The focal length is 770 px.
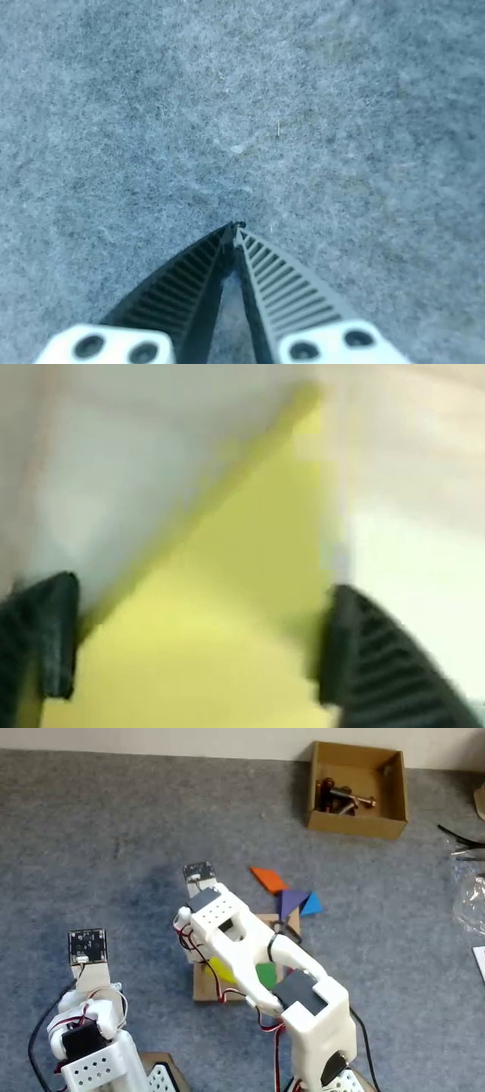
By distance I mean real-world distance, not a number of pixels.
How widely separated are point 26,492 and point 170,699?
0.133 feet

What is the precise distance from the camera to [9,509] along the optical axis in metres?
0.104

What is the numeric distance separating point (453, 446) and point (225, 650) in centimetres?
4.4

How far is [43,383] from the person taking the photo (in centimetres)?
9.5

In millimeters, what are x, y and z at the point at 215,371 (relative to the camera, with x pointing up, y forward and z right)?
(23, 99, -3)

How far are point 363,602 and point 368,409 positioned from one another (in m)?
0.030

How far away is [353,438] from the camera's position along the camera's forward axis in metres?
0.106

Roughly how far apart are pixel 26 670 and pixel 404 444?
0.194 feet

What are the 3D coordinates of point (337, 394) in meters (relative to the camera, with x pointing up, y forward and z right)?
(0.020, 0.103, 0.013)

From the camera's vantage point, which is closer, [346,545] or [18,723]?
[18,723]

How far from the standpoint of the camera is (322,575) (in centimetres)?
11.7

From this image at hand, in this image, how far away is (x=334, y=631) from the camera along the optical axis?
0.113 metres

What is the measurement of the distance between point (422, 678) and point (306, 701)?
0.025 meters

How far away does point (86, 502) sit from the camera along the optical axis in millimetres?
107

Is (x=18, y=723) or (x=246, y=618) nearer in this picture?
(x=18, y=723)

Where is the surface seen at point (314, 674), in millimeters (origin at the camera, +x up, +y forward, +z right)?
(-19, 121, 10)

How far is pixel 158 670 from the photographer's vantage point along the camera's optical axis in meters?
0.119

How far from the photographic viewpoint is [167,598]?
11.4cm

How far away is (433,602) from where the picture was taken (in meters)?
0.123

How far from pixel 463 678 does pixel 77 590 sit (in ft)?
0.210
